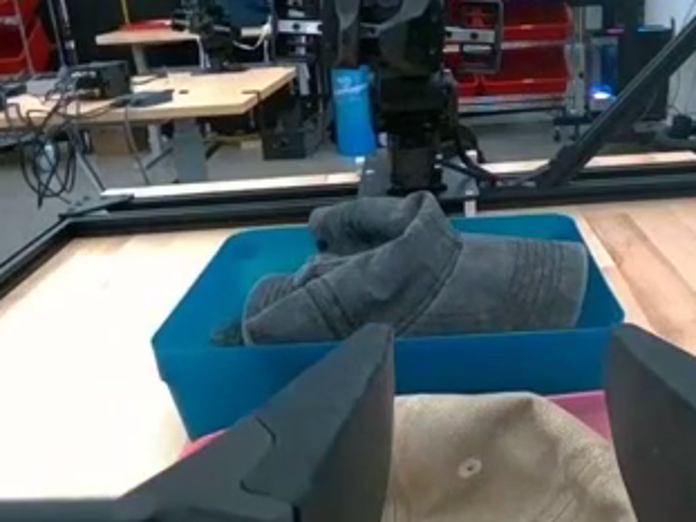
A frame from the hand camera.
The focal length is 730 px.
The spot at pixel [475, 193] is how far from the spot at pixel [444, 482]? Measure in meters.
0.542
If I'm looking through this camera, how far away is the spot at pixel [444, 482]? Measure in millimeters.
272
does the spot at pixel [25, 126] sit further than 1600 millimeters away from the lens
yes
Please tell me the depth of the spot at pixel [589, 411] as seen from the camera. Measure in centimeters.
32.1
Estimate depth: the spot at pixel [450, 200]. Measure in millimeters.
765
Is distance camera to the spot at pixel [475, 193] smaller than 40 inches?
yes
